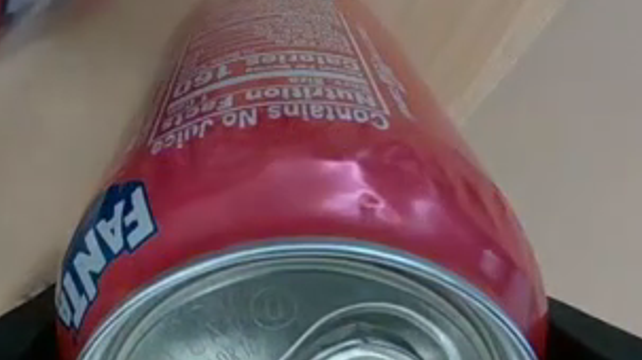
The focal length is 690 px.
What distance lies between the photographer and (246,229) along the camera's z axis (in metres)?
0.07

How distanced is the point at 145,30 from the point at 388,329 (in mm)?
131

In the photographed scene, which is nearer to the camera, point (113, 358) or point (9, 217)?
point (113, 358)

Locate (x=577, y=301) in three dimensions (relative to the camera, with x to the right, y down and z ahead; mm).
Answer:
(104, 50, 297)

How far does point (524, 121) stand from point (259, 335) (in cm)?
20.7

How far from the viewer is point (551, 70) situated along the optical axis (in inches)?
10.13

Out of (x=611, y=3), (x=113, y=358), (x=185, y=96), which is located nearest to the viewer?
(x=113, y=358)

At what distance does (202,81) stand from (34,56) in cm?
10.0

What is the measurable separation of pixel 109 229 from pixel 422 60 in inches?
5.59

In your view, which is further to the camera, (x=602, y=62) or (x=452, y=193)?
(x=602, y=62)

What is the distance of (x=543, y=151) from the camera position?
0.27 metres

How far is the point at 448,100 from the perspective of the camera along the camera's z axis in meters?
0.21

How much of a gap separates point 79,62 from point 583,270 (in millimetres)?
215

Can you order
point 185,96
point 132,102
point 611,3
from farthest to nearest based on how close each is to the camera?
point 611,3, point 132,102, point 185,96

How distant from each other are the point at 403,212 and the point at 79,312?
0.04 m

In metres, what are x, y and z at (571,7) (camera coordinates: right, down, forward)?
(0.084, -0.059, 0.249)

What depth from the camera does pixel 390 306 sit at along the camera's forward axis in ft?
0.26

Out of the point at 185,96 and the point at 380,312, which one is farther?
the point at 185,96

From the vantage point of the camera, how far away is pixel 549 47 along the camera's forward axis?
254 mm

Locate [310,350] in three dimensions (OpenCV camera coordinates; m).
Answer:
(-0.001, 0.020, 0.079)

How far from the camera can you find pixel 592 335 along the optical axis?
90mm

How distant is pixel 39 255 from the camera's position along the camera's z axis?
0.20 meters

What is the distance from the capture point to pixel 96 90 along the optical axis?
0.19m
